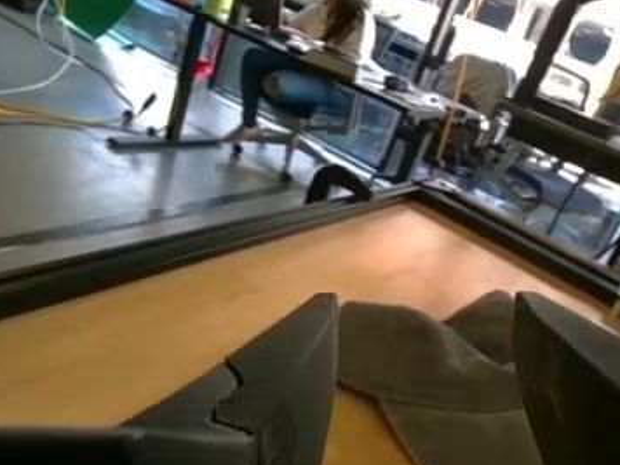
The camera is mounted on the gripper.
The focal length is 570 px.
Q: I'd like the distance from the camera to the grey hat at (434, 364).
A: 38.5 cm.
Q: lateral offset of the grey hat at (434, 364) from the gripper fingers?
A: Right by 3.9 cm.
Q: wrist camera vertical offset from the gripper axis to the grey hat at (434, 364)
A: Down by 16.8 cm.
